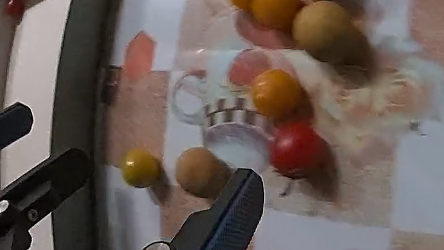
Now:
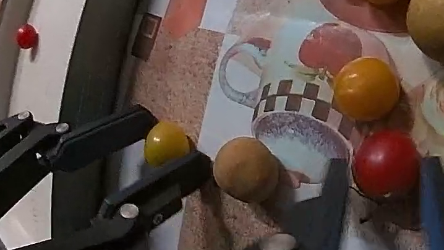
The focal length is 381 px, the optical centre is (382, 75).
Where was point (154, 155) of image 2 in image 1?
[130, 177]
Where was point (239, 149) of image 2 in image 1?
[191, 157]
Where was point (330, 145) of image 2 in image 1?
[260, 142]
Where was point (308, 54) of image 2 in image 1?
[235, 76]
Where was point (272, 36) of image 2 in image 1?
[207, 66]
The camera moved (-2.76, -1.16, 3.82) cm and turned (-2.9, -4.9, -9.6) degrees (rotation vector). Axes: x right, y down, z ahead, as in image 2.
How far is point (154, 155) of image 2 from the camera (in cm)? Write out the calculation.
In image 1: (130, 177)
Lens distortion: too large to triangulate
Depth by eye ≈ 14.4 cm
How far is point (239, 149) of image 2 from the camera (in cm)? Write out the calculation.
In image 1: (191, 157)
Lens distortion: too large to triangulate
Depth by eye ≈ 13.2 cm
